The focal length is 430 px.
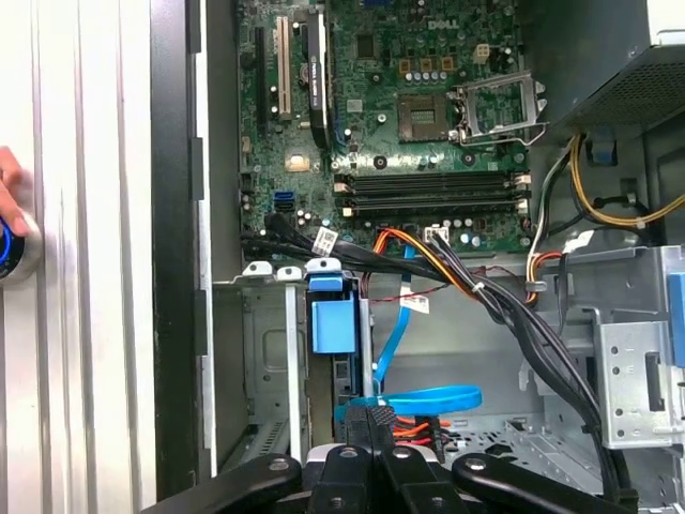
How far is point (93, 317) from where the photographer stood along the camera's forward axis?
380 mm

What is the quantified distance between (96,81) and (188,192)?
280 millimetres

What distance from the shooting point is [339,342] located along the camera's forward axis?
8.40 inches

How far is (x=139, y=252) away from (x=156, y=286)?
205 millimetres

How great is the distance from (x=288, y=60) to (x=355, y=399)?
11.19 inches

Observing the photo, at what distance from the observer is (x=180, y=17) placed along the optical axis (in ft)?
0.69

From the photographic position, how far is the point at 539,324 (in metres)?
0.28

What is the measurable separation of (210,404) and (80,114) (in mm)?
333

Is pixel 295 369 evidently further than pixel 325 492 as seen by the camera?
Yes

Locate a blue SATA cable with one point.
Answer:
(428,399)

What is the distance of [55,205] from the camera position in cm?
38.8

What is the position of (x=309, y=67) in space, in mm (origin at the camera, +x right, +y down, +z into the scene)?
(-21, -137, 298)

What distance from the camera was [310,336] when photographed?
218 mm

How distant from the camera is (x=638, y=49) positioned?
23.0cm

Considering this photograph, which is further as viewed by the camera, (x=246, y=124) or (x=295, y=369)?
(x=246, y=124)

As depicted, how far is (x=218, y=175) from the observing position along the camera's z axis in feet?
0.97

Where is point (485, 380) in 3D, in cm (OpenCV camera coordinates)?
(12.6, 10.3, 36.6)

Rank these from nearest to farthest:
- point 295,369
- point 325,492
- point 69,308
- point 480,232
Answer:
point 325,492
point 295,369
point 480,232
point 69,308
